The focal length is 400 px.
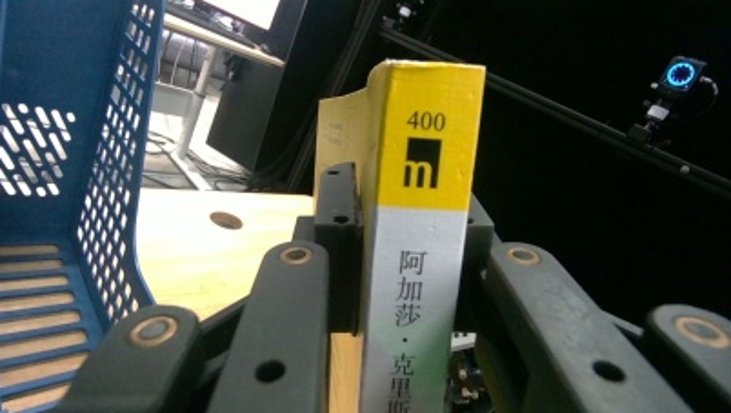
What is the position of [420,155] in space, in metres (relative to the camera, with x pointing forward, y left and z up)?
(0.071, -0.010, 0.009)

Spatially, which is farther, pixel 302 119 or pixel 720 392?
pixel 302 119

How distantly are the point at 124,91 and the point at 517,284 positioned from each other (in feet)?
1.14

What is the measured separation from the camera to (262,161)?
79.32 inches

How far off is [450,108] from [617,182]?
49.37 inches

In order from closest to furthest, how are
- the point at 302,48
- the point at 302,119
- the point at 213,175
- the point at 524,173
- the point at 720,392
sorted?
the point at 720,392, the point at 524,173, the point at 302,48, the point at 302,119, the point at 213,175

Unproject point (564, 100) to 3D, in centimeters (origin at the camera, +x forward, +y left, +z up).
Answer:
(118.9, -60.2, 31.9)

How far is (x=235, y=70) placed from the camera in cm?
204.8

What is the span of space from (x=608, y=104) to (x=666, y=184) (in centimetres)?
26.7

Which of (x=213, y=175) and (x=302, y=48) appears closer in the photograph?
(x=302, y=48)

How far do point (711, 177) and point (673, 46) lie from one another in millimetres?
353

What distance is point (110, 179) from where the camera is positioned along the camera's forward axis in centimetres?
33.2

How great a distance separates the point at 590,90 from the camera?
1.15 m

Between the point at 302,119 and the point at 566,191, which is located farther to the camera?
the point at 302,119

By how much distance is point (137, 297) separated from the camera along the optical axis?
28.1 cm

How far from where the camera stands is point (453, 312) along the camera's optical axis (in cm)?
7.7

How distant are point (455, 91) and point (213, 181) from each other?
2.19 metres

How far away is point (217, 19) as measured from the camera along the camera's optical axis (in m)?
1.78

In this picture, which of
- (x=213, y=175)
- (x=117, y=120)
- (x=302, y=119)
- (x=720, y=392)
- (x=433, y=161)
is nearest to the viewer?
(x=720, y=392)

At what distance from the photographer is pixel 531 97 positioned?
1.21 m

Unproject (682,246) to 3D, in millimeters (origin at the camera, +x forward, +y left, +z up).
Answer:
(1038, -834, -105)

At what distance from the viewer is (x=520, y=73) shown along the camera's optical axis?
1266 millimetres

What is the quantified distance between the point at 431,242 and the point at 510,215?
1.33m
